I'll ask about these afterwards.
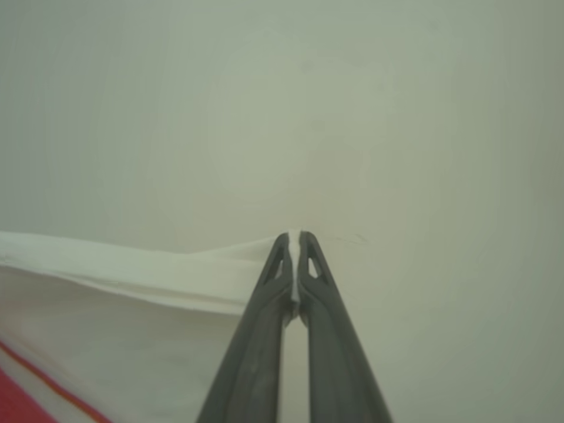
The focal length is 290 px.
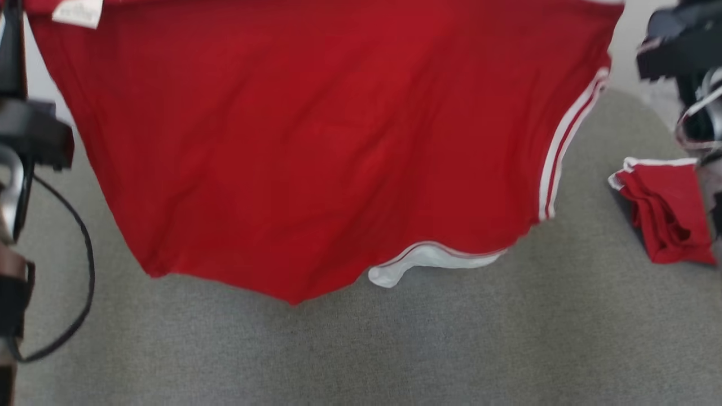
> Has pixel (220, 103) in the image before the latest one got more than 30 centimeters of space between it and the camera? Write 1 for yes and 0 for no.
1
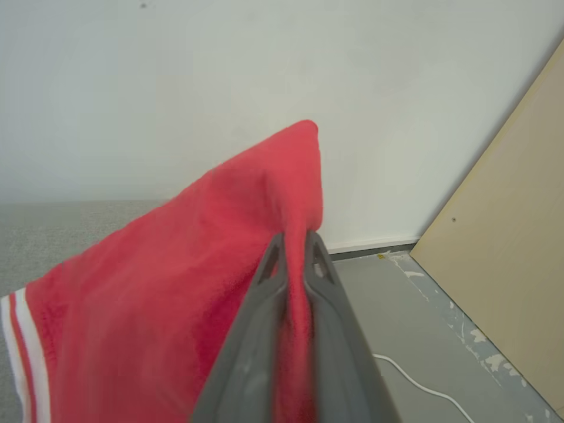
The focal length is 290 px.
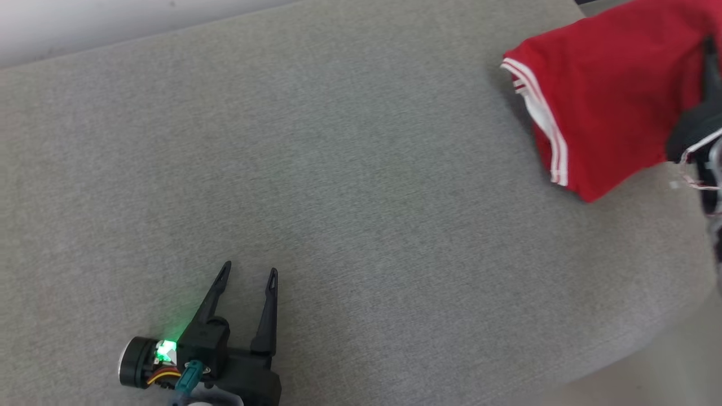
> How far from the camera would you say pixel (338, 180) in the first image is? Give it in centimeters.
37.3
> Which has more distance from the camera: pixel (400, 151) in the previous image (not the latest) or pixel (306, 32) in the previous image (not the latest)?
pixel (400, 151) in the previous image (not the latest)
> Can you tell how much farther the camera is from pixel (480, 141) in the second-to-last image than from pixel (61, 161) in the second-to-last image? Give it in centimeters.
36.7
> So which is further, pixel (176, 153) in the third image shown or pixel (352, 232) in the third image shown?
pixel (352, 232) in the third image shown
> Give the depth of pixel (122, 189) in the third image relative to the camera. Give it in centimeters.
51.7
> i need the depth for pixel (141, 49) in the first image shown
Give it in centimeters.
41.5
